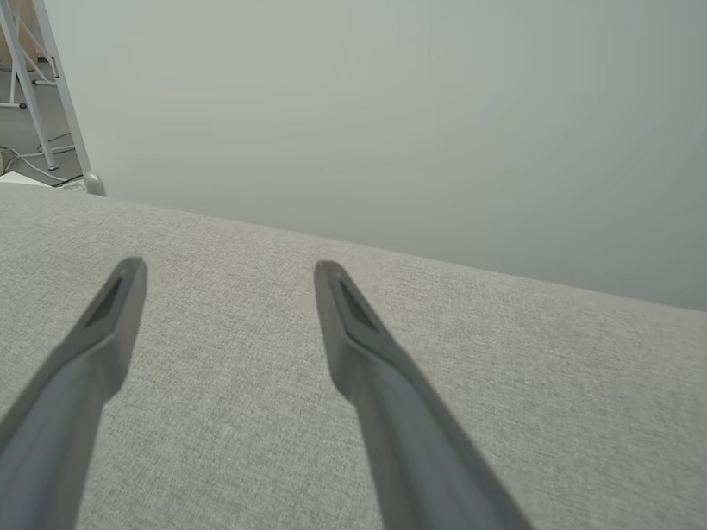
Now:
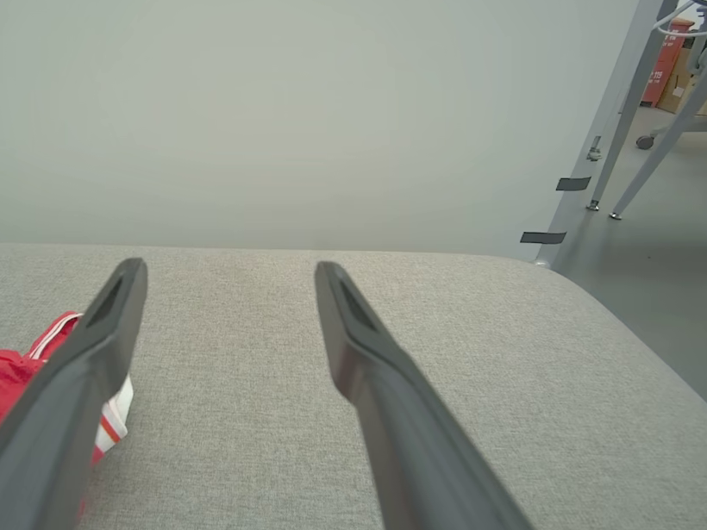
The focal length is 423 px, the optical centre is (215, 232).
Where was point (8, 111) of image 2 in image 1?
[219, 49]
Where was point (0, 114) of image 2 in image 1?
[209, 53]
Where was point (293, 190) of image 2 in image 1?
[631, 193]
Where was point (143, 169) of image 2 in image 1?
[382, 135]
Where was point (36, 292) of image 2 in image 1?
[244, 307]
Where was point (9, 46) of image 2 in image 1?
out of view
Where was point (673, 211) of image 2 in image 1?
out of view
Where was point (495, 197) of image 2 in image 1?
out of view
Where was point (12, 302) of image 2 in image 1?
[211, 316]
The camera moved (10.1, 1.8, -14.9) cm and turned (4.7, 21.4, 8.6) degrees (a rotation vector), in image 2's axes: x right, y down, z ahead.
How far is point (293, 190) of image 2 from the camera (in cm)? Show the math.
Same point in image 1: (631, 193)
Lens distortion: too large to triangulate
Estimated depth ≈ 67.1 cm
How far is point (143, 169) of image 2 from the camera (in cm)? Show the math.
Same point in image 1: (382, 135)
Lens distortion: small
With the camera's turn undone = (382, 135) rotated by (-4.7, -21.4, -8.6) degrees = (203, 166)
Parallax in x = 203 − 143 = 60 px
Pixels from centre = 203 − 215 = -12 px
Depth = (focal length × move right − pixels from centre × move ahead) ÷ parallax = (423 × 10.1 − (-12) × (-14.9)) ÷ 60 = (4272.3 − 178.8) ÷ 60 = 4093.5 ÷ 60 = 68.2 cm
